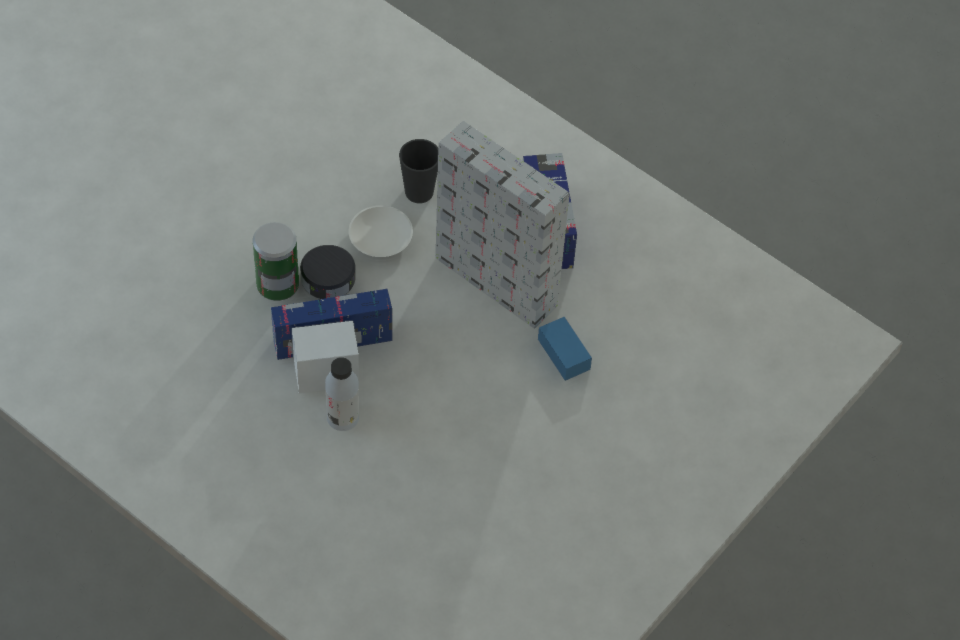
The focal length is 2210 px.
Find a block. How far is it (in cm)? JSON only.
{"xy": [564, 348], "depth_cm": 332.6}
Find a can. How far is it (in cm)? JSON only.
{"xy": [276, 261], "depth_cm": 330.8}
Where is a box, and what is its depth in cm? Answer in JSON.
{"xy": [338, 309], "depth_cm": 328.6}
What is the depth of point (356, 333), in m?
3.33
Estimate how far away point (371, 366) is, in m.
3.34
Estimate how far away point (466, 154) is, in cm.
320.2
